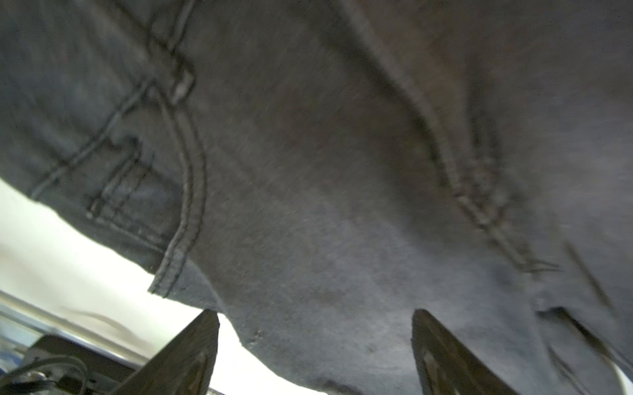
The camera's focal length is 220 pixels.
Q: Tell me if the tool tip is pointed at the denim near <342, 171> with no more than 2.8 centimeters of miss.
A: No
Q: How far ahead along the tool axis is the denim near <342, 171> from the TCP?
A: 1.5 inches
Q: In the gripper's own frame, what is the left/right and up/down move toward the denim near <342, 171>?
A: Right 0.5 inches, then up 2.0 inches
